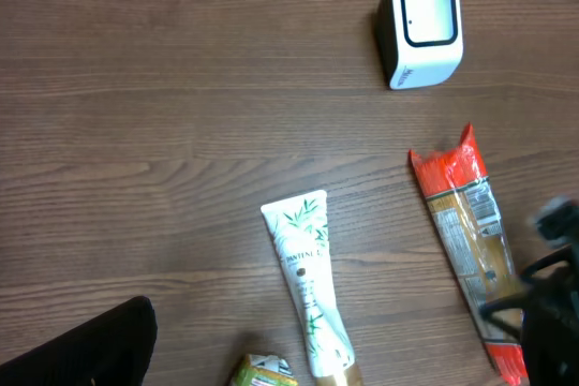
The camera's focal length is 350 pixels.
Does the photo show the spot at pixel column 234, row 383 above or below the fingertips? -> Below
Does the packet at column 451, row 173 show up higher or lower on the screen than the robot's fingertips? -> Higher
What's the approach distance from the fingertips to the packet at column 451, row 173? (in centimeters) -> About 30.8 centimeters
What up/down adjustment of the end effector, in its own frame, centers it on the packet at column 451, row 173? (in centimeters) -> Down: 8.7 centimeters
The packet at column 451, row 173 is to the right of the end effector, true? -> Yep
